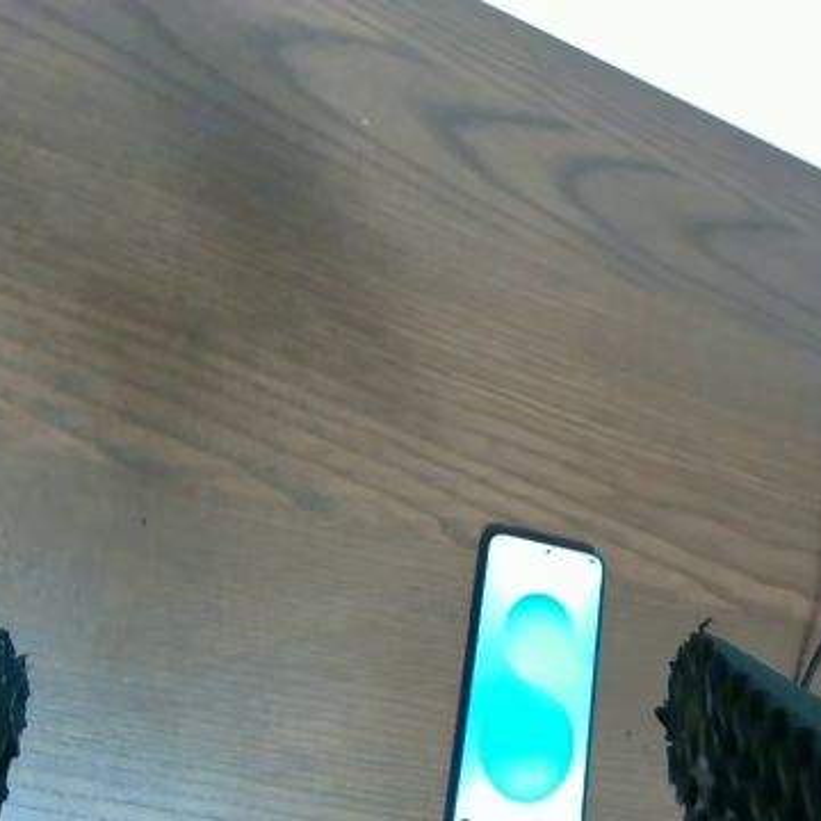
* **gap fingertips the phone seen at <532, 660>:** 32.0 cm
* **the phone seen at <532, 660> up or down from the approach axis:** down
